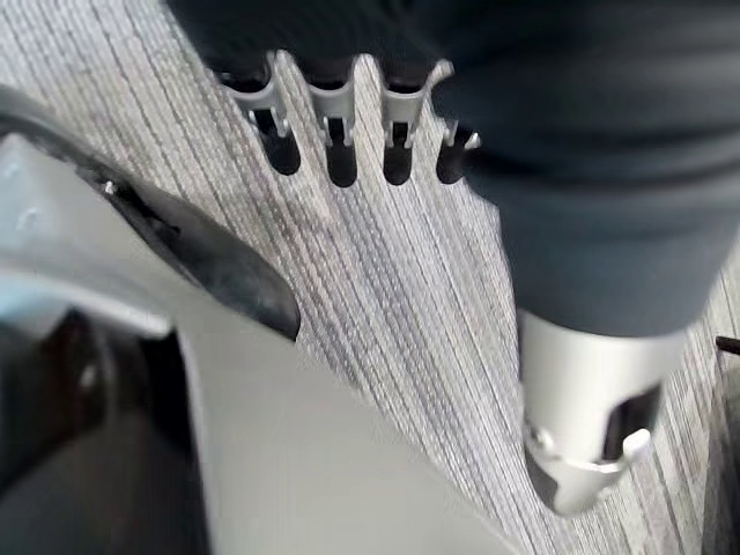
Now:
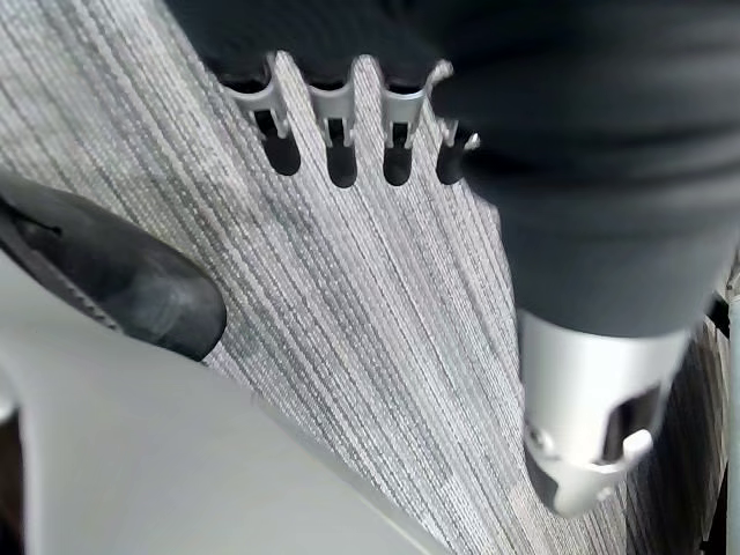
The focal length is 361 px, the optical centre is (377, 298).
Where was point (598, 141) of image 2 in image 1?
on the gripper
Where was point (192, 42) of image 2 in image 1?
on the gripper
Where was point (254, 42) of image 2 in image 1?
on the gripper
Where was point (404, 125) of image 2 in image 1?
on the gripper
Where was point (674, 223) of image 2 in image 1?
on the gripper
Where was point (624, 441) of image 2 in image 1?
on the gripper
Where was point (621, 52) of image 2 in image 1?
on the gripper
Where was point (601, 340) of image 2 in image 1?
on the gripper
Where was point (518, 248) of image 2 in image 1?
on the gripper
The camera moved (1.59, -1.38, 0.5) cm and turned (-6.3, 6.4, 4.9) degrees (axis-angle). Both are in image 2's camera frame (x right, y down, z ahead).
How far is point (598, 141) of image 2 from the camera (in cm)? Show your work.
Same point in image 1: it moves with the camera, so can't triangulate
Estimated depth ≈ 4.8 cm
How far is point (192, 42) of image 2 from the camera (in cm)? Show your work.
Same point in image 1: it moves with the camera, so can't triangulate
Estimated depth ≈ 8.2 cm
